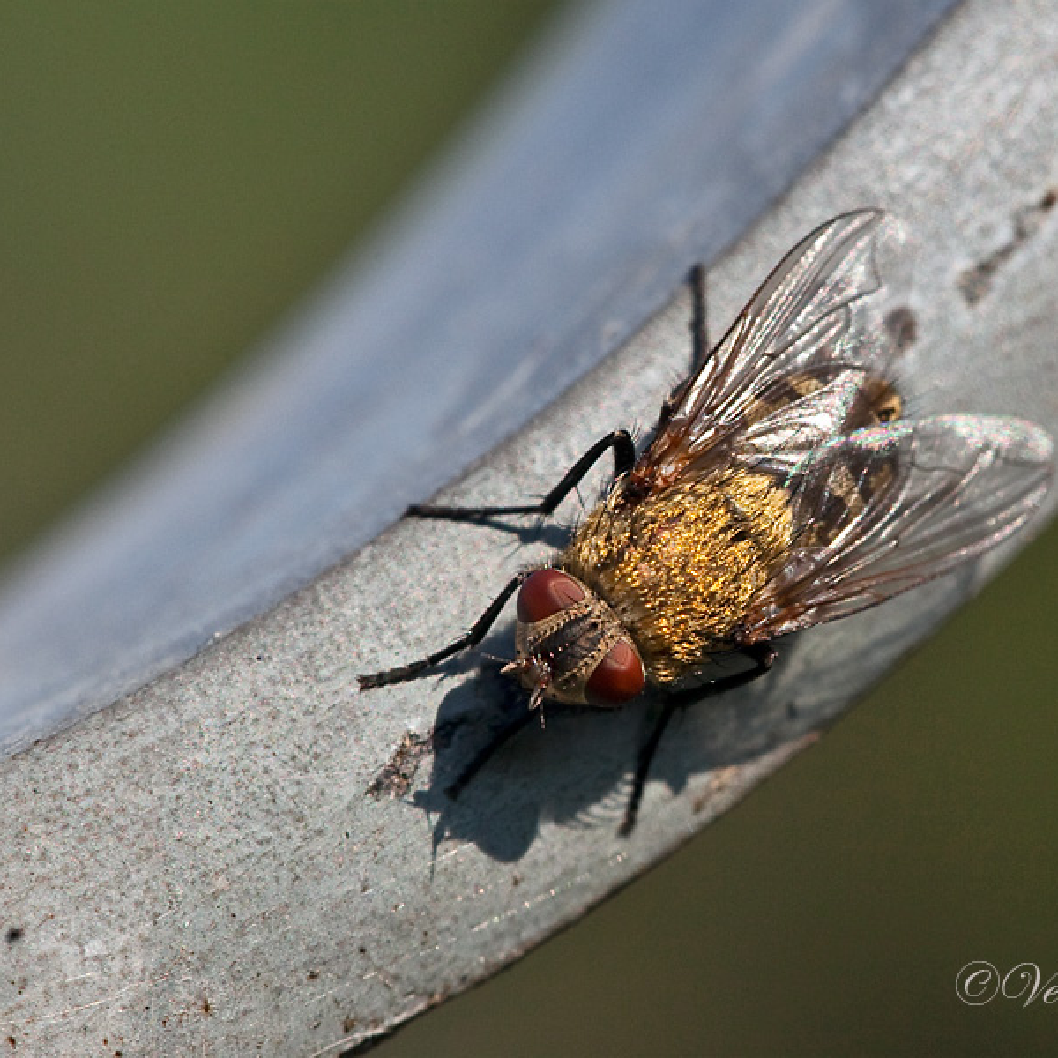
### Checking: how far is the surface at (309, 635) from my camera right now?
3.1 cm

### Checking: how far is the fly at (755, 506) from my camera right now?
3.9 cm

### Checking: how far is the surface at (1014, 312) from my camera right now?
3.4 cm

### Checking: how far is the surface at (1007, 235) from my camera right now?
3.3 cm

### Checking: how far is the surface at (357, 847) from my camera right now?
3.1 cm

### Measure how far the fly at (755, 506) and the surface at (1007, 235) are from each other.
0.8 cm

